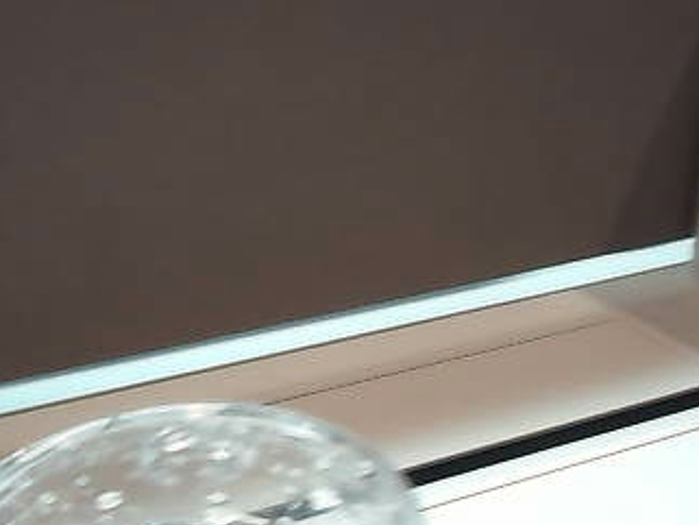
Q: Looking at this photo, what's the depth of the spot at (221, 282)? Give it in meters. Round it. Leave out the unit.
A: 0.48
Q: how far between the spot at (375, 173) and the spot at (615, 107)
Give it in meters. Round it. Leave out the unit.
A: 0.14
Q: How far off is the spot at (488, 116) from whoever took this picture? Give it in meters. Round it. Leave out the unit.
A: 0.51
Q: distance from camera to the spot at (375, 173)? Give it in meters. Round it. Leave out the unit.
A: 0.49
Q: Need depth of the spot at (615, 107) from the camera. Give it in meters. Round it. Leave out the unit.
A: 0.54
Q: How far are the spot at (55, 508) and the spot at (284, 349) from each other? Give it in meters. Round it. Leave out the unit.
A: 0.33
